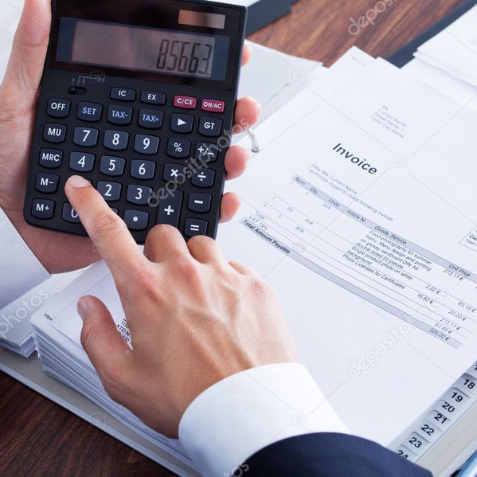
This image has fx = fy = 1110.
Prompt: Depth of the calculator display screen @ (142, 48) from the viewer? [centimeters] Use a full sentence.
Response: In this image, the depth of the calculator display screen @ (142, 48) is roughly 60.3 cm.

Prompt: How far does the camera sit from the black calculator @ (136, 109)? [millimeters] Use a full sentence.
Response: The estimated depth of the black calculator @ (136, 109) from the camera is 601 mm.

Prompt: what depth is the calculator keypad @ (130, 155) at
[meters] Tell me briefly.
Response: The calculator keypad @ (130, 155) is at a depth of 0.595 m.

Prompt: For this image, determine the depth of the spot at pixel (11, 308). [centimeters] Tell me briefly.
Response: The depth of the spot at pixel (11, 308) is 60.1 cm.

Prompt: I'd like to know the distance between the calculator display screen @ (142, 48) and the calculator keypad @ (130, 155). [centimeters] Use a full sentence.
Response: The segment joining the calculator display screen @ (142, 48) and the calculator keypad @ (130, 155) has a length of 5.9 cm.

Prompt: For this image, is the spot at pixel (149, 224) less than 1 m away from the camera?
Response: Yes.

